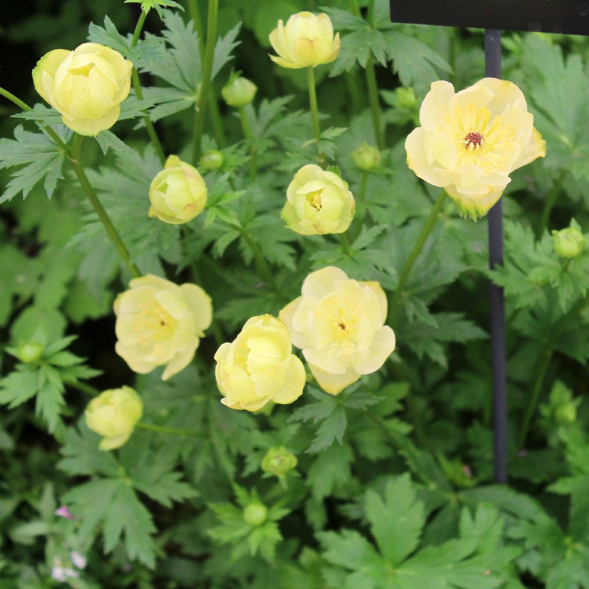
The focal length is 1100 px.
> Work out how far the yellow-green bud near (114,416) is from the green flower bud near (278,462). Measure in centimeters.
From the yellow-green bud near (114,416) to the green flower bud near (278,462) it is 8.6 centimetres.
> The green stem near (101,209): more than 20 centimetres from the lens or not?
Yes
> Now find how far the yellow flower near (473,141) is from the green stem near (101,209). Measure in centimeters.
The Euclidean distance from the green stem near (101,209) to the yellow flower near (473,141) measures 17.0 centimetres.
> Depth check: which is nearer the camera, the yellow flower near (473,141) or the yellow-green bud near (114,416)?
Between the yellow flower near (473,141) and the yellow-green bud near (114,416), the one closer to the camera is the yellow flower.
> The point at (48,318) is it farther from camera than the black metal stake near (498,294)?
Yes
